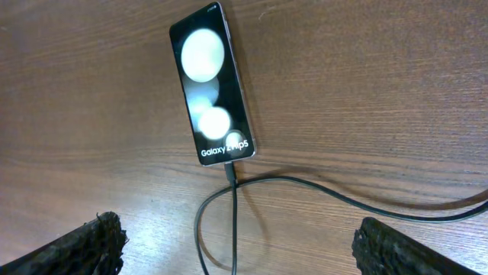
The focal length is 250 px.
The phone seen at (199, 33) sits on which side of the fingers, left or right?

Left.

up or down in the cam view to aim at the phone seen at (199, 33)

Up.

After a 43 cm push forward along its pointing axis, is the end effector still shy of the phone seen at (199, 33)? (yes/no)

No.

